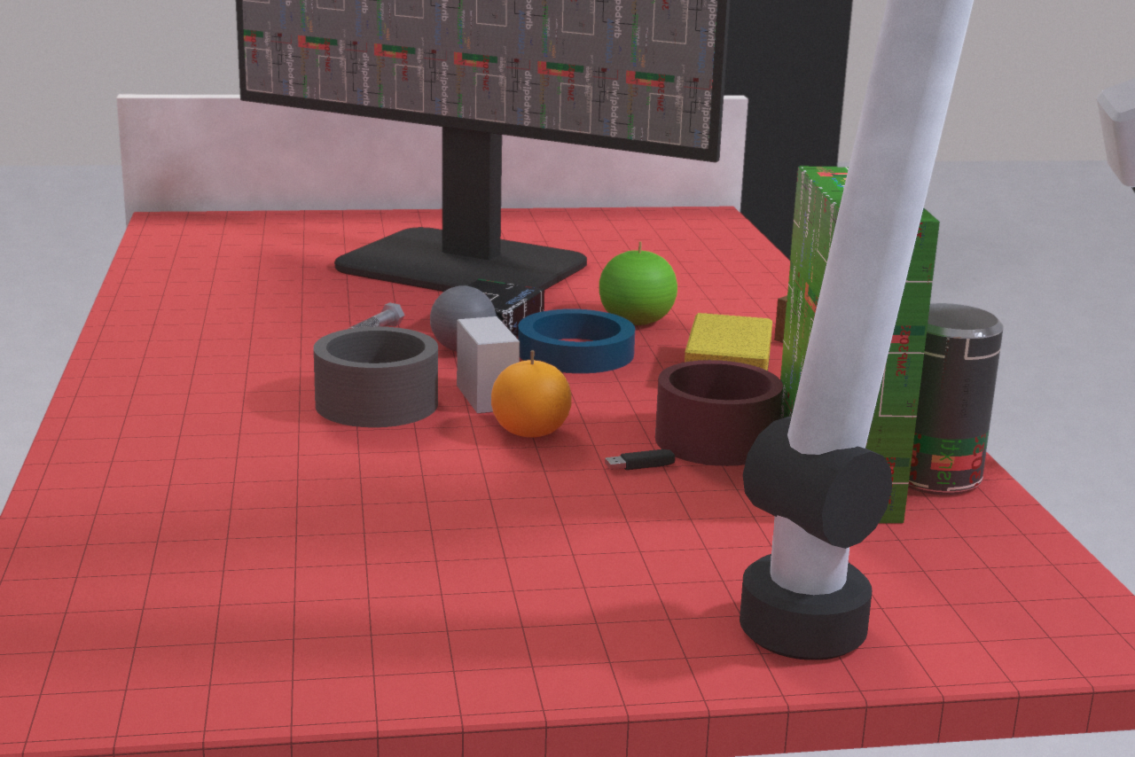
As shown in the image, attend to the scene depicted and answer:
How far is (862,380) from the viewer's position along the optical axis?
2.659ft

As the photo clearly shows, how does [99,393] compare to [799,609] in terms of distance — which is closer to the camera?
[799,609]

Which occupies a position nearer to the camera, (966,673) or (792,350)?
(966,673)

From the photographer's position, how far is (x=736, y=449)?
109.2 centimetres

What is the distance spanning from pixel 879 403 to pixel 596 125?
542 mm

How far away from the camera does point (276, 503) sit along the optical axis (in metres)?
1.02

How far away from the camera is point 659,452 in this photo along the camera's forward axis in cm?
109.3

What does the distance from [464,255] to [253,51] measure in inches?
12.15

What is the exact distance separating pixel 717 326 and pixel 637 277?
0.11 meters

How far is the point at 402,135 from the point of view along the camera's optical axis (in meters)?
1.74

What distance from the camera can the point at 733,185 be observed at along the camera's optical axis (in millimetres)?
1824

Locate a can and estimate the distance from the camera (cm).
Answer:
[955,399], 103.0 cm

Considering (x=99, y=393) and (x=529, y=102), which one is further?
(x=529, y=102)

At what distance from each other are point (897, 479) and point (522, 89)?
62.2 centimetres

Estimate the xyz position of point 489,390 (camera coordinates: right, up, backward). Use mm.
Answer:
(-61, -9, -1171)

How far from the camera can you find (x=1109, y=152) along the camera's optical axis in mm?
994

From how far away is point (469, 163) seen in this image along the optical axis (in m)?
1.51

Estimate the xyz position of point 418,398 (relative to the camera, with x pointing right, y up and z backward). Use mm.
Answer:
(-113, -15, -1152)
